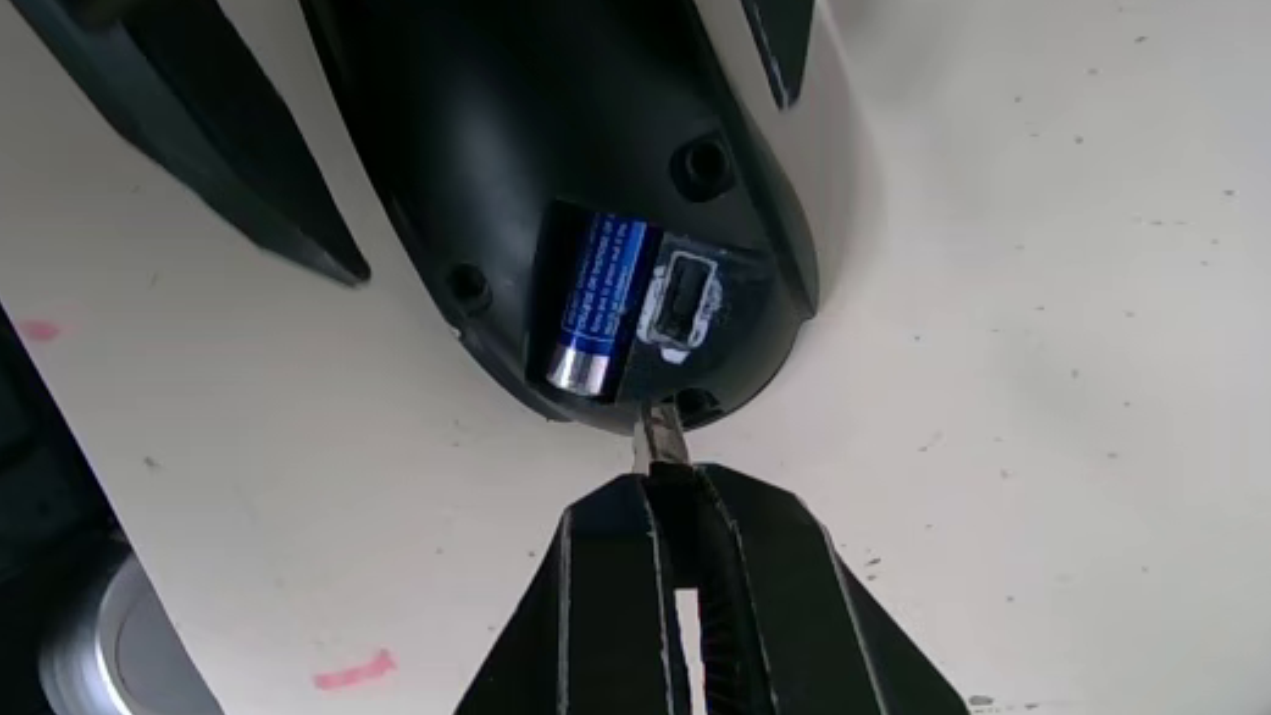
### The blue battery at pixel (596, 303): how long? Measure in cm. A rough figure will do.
3

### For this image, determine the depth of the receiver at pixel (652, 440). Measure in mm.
134

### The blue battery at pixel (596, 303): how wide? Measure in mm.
11

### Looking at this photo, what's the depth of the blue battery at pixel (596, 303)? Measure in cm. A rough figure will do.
15

